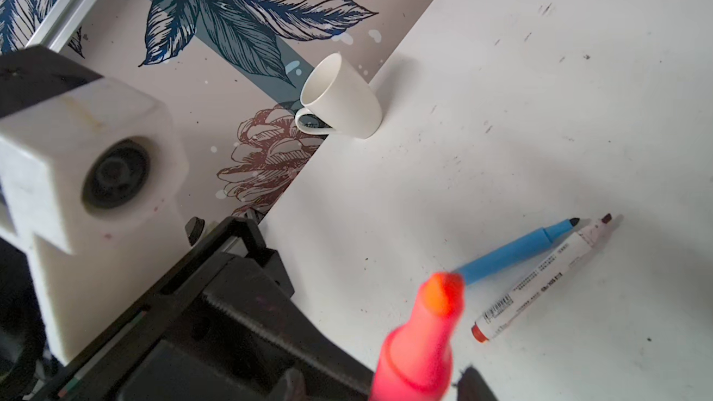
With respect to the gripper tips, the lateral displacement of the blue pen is 12.5 cm right.
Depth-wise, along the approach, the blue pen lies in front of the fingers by 17.6 cm.
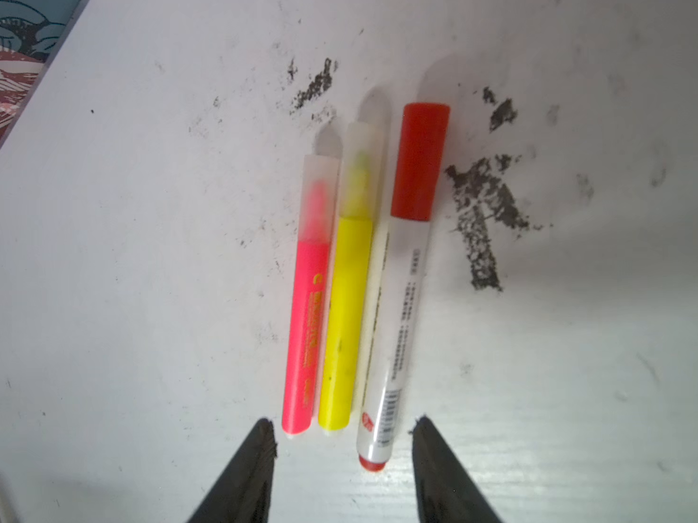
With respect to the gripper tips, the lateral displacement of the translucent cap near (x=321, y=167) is 1.0 cm left.
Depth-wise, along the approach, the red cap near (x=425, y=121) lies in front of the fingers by 5.5 cm.
